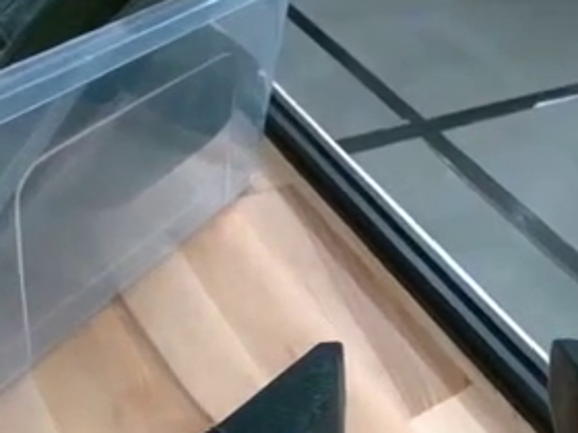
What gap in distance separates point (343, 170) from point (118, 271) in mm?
151

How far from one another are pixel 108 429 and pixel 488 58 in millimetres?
2496

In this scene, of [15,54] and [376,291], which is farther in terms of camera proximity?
[376,291]

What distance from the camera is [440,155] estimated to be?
2.019 meters

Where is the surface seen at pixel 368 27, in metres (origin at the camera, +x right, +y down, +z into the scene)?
(0.312, -0.719, 2.591)

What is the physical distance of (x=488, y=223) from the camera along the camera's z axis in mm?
1804

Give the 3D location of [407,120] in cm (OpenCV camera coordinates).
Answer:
(38.3, -30.5, 212.9)

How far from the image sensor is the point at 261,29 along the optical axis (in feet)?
1.070

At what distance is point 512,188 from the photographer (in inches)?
76.19

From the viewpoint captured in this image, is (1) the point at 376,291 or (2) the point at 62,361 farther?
(1) the point at 376,291

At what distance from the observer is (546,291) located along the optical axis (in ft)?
5.346

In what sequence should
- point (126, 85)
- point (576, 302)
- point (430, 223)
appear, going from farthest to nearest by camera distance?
1. point (430, 223)
2. point (576, 302)
3. point (126, 85)

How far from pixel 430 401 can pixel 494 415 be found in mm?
32

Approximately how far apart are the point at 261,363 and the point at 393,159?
1.701m

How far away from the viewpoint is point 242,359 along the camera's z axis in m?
0.324

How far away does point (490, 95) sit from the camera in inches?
91.35

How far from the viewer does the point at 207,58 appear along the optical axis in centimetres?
30.2

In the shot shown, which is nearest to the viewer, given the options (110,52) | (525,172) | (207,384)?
(110,52)

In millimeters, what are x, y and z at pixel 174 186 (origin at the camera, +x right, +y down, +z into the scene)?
(-54, -14, 342)

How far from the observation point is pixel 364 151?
1.979 meters

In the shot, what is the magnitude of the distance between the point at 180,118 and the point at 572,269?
1.610m

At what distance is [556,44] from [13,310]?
2.818 m

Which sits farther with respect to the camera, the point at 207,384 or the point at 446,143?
the point at 446,143
